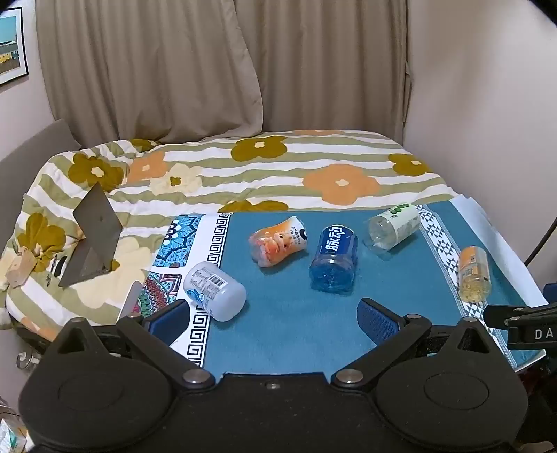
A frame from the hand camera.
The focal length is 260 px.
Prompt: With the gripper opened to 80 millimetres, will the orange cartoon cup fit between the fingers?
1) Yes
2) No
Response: 1

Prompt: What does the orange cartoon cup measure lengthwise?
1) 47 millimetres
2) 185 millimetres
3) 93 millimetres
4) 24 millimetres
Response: 3

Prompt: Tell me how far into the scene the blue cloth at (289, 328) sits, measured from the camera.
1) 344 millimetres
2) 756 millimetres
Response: 1

